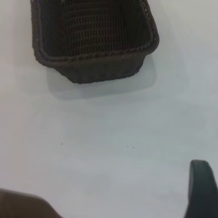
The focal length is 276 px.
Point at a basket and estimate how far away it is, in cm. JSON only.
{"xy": [93, 43], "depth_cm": 55.9}
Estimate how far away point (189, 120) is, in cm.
49.5
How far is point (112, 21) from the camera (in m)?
0.594
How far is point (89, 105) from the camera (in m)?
0.496
